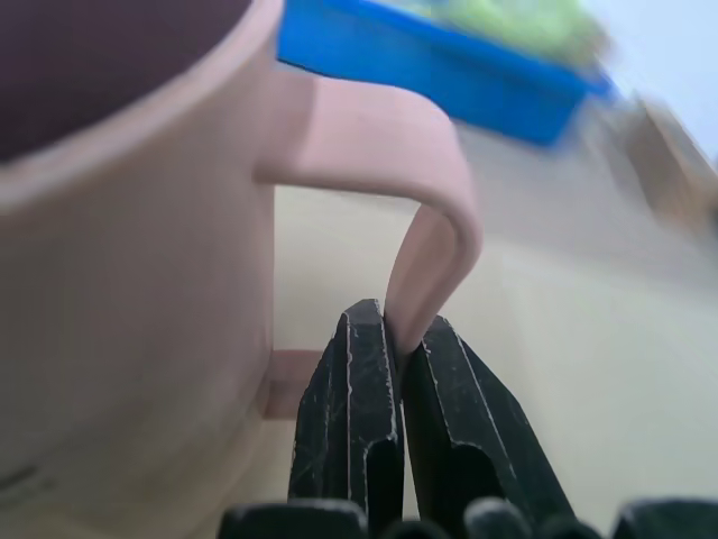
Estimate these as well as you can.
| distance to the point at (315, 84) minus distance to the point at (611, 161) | -293 mm |
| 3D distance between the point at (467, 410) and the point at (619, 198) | 322 mm |
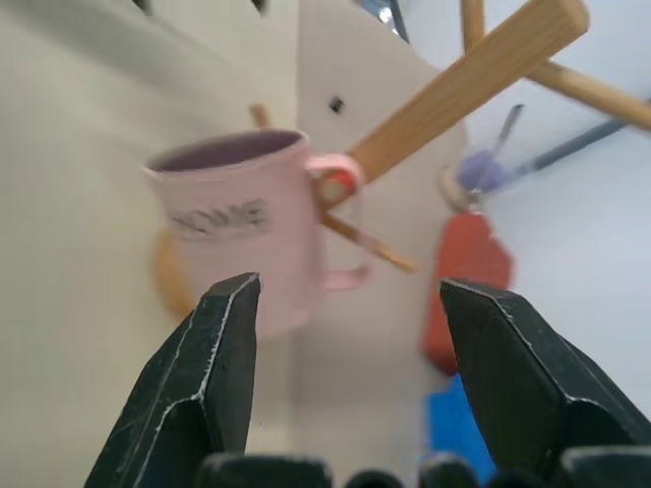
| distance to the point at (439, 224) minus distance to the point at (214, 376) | 577 mm |
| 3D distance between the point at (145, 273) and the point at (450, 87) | 236 mm |
